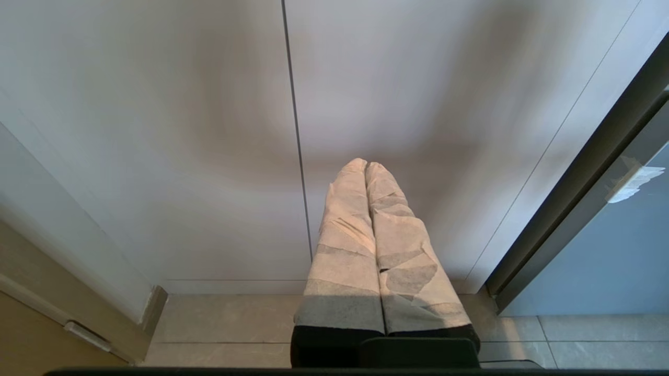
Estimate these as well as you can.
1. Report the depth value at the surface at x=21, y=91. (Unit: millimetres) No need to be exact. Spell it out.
four hundred eighty-eight millimetres
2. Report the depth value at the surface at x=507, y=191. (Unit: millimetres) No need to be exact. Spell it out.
seven hundred fourteen millimetres
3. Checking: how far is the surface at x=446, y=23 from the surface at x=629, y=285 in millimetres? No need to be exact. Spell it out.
nine hundred eleven millimetres
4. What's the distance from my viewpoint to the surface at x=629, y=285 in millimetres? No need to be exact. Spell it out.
eight hundred ninety-two millimetres
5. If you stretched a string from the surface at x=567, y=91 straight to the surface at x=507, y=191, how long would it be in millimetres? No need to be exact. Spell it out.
two hundred forty-two millimetres
